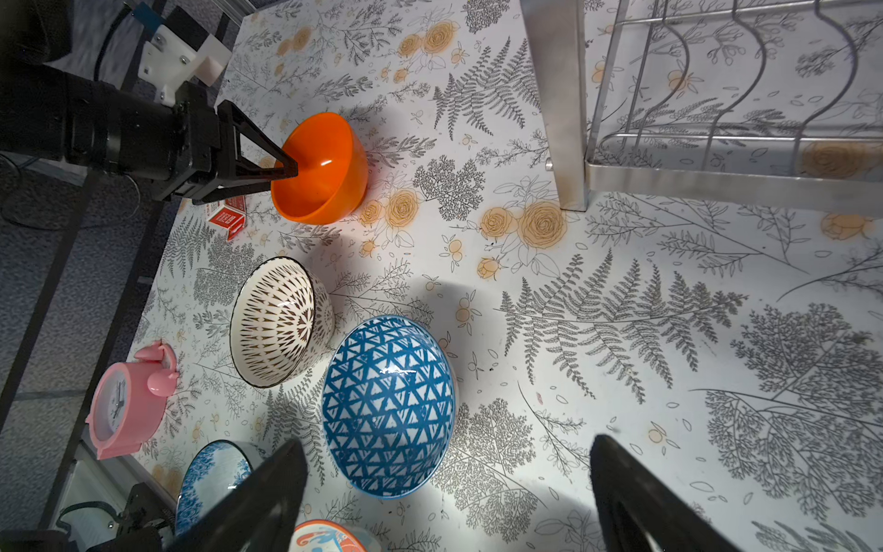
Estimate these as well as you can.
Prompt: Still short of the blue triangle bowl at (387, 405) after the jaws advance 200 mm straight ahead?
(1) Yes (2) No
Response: 2

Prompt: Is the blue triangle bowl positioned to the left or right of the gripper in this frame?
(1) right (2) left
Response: 2

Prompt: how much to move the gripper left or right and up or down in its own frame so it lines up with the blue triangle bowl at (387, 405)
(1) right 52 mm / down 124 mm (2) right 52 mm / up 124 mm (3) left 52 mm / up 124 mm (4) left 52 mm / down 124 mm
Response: 4

